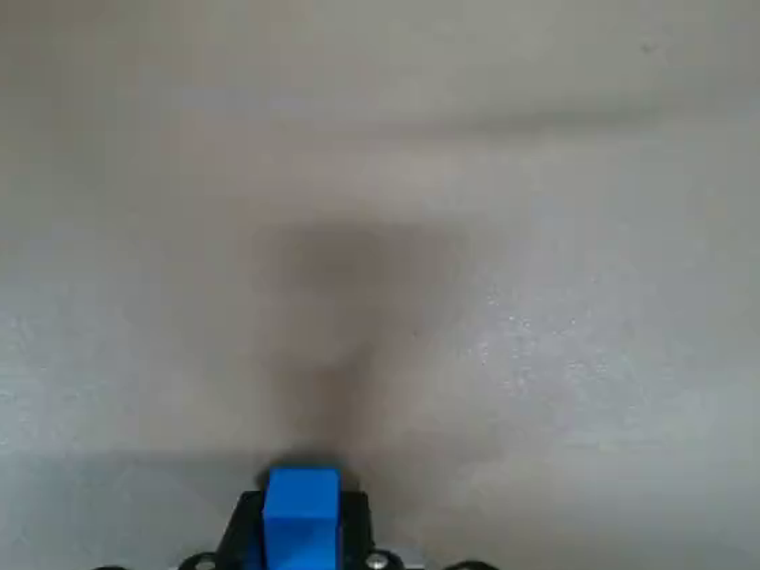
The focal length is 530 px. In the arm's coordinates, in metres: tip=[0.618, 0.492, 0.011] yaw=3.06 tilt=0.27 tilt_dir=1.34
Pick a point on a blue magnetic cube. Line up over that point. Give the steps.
Blue magnetic cube: pixel (303, 499)
Spot straight below the gripper: (307, 514)
Error right in the picture ≈ 0.001 m
Error up in the picture ≈ 0.017 m
Picture right, in the arm's axes = (cos(yaw), sin(yaw)) = (cos(3.06), sin(3.06)) = (-0.997, 0.082)
Picture up, in the arm's axes = (-sin(yaw), cos(yaw)) = (-0.082, -0.997)
Move = error right · picture right + error up · picture up = 0.001 · (-0.997, 0.082) + 0.017 · (-0.082, -0.997) = (-0.002, -0.017) m
Goal = tip + move = (0.618, 0.492) + (-0.002, -0.017) = (0.616, 0.475) m
Distance to move = √((-0.002)² + (-0.017)²) = 0.017 m
Lined up already (within 0.02 m)? 0.017 < 0.02, so yes
